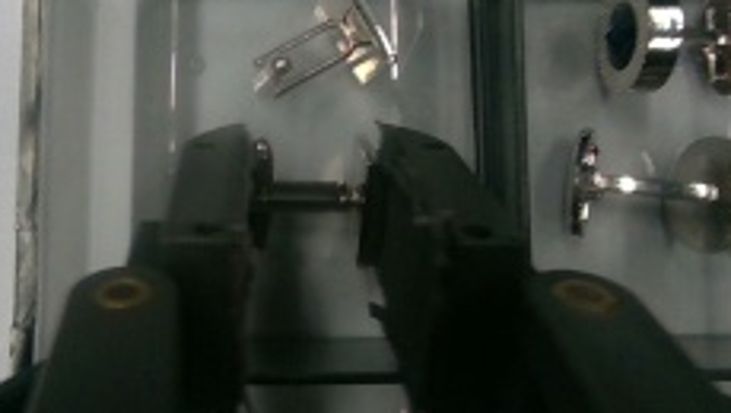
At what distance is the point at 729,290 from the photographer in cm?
13.0

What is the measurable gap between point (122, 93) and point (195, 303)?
0.168 ft

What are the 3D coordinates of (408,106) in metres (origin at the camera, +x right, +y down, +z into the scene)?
(0.007, -0.017, 0.120)

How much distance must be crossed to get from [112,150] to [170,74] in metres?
0.016

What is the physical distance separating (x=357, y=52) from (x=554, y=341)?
2.55 inches

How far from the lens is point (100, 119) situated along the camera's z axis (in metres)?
0.109

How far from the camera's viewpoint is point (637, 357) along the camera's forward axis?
2.67 inches

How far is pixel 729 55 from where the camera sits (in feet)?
0.413

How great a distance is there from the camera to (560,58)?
0.410 feet

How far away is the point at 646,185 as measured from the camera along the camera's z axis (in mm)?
125

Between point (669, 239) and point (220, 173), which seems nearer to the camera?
point (220, 173)

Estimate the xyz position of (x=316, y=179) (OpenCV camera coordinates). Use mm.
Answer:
(-9, -5, 116)

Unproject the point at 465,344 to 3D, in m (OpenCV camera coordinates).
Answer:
(0.010, 0.015, 0.079)

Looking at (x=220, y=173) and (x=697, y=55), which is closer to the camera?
(x=220, y=173)

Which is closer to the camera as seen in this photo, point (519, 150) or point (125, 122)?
point (519, 150)

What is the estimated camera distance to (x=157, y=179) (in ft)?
0.363

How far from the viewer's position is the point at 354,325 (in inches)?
4.64

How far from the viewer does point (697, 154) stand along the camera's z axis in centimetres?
12.5

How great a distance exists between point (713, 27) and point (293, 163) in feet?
0.244

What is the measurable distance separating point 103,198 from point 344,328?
45 millimetres
